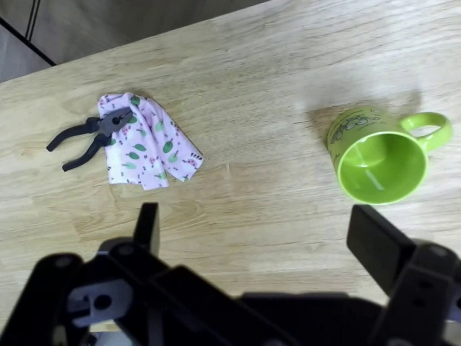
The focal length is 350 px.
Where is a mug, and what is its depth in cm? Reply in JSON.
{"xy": [379, 155], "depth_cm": 44.7}
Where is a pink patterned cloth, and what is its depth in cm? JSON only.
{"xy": [150, 148], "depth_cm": 50.5}
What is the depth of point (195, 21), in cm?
112.6
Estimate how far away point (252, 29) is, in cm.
42.2
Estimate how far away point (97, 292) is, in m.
0.112
